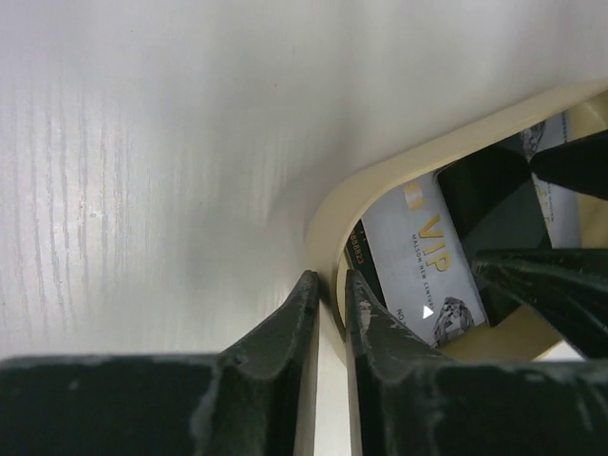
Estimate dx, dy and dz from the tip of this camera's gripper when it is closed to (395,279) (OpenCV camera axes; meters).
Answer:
(0.030, 0.004, 0.029)

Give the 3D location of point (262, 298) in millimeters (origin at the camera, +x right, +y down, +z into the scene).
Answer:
(-17, 29, 172)

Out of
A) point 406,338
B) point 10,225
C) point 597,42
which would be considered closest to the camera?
point 406,338

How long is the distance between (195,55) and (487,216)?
141 millimetres

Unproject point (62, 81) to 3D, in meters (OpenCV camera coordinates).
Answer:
(-0.078, -0.048, 0.139)

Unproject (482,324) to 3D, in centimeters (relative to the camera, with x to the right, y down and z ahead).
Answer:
(8.7, 4.7, 19.4)

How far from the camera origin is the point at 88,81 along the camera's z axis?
0.465 ft

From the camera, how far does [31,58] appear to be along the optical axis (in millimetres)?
136

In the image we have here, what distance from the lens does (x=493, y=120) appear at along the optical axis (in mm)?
176

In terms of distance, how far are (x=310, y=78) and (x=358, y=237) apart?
66mm

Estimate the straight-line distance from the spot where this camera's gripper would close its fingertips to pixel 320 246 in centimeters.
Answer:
1.3

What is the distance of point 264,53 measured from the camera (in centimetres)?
15.6

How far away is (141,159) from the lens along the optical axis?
0.492 feet

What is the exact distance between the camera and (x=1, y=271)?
14.4 centimetres

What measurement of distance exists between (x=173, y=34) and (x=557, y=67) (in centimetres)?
18.0

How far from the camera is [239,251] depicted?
166 mm

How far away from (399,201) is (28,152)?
0.134m

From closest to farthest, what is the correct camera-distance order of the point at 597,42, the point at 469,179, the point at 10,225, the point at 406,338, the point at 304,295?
the point at 406,338 < the point at 304,295 < the point at 10,225 < the point at 469,179 < the point at 597,42

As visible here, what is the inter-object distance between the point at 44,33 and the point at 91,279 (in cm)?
8.2

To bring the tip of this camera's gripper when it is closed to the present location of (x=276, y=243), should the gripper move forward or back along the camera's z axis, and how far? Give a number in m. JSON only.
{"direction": "forward", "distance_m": 0.021}

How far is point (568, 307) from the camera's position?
0.135m

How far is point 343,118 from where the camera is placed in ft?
0.553

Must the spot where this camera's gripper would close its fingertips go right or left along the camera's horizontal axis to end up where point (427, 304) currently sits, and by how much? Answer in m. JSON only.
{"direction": "right", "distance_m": 0.046}

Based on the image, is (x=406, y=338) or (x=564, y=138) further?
(x=564, y=138)

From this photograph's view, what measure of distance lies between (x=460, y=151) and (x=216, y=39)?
0.097m

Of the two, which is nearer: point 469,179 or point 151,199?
point 151,199
